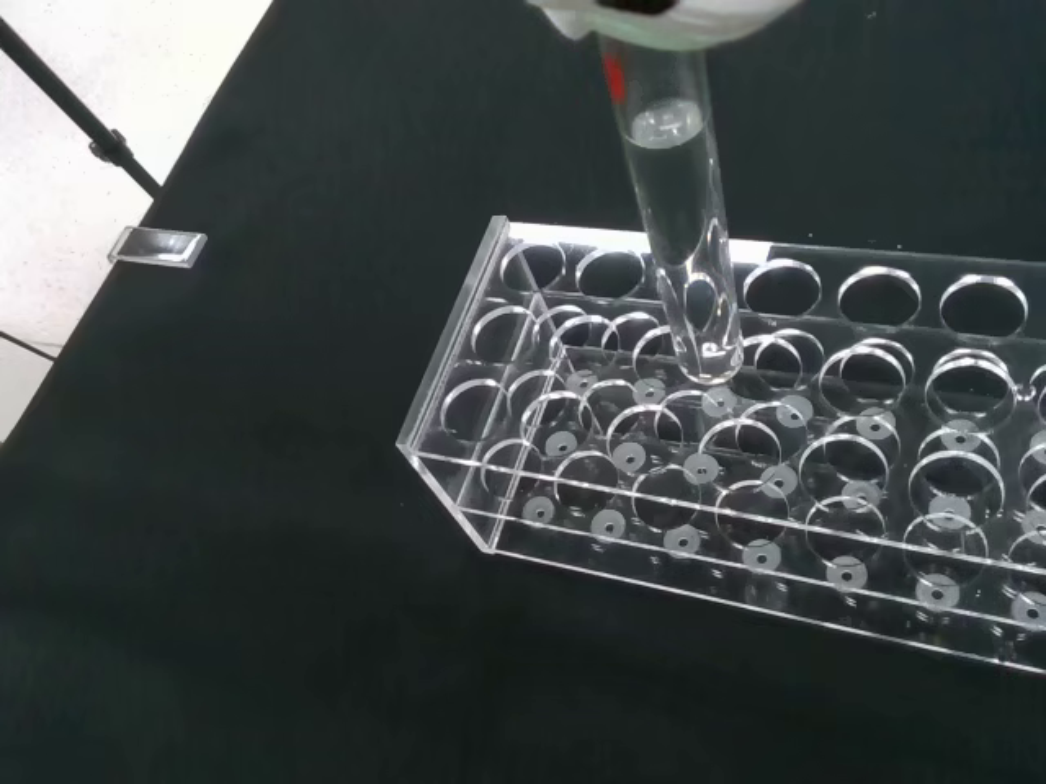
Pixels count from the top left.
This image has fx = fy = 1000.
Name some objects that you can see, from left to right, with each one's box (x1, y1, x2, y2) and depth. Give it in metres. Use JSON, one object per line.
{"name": "black tripod", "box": [0, 18, 160, 198], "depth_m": 1.085}
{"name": "clear acrylic tube rack", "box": [397, 217, 1046, 671], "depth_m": 0.293}

